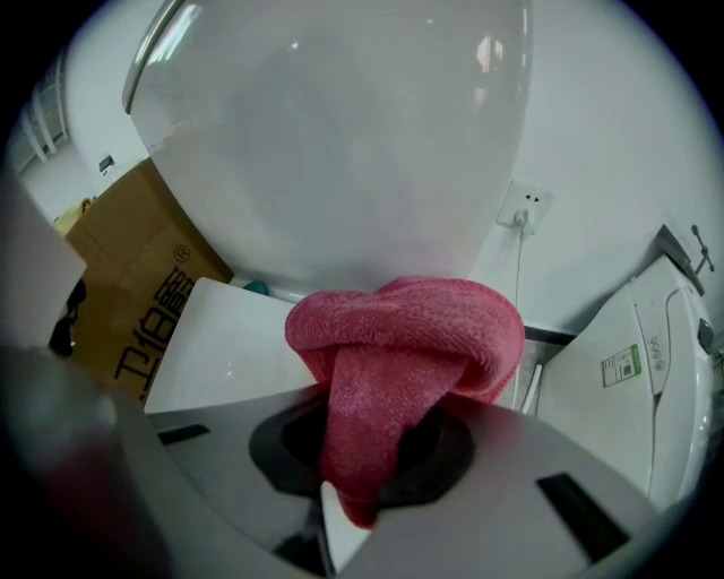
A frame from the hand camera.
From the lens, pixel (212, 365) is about 137 mm away.
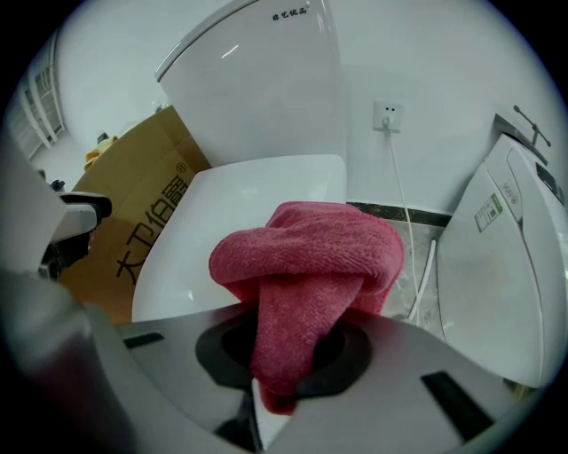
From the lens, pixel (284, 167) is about 200 mm away.
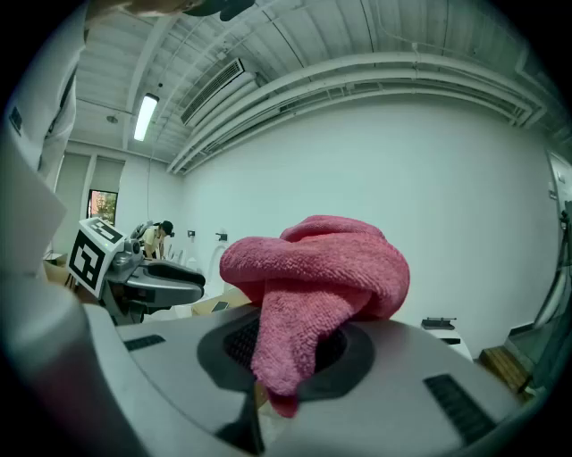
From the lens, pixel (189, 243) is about 2698 mm away.
